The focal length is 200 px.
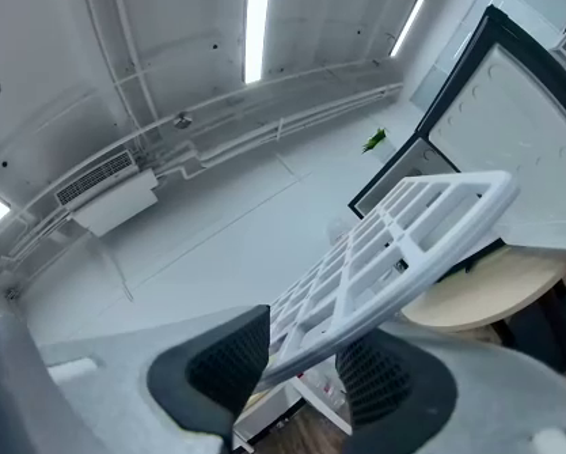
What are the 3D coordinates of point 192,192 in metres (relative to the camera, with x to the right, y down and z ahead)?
(-1.252, -0.457, 2.702)

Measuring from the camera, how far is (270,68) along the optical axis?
8.970ft

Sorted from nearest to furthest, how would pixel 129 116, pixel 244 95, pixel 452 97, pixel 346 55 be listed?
pixel 452 97
pixel 129 116
pixel 244 95
pixel 346 55

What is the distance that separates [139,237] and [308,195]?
2328 millimetres

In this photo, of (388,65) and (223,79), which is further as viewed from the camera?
(388,65)

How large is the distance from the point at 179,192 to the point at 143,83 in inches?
56.35

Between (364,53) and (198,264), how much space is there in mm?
4934

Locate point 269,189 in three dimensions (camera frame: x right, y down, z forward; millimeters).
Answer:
(-195, -521, 2842)

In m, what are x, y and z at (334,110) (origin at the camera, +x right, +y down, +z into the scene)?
(0.853, -1.983, 3.093)

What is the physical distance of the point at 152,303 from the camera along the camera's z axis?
2112mm

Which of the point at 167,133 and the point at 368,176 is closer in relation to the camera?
the point at 167,133

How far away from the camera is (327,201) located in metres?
2.85

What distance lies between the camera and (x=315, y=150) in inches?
126.24

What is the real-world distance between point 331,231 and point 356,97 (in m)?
2.57

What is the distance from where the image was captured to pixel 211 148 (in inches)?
89.92

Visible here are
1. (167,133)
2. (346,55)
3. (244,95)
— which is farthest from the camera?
(346,55)

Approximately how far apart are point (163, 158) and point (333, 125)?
291.7cm

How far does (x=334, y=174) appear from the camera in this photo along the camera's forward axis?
3049 millimetres

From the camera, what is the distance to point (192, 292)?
222.2 centimetres

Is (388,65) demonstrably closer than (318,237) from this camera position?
No

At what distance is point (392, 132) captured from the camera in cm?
364.7

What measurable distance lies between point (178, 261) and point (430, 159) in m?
2.57

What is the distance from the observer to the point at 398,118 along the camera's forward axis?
12.712 feet
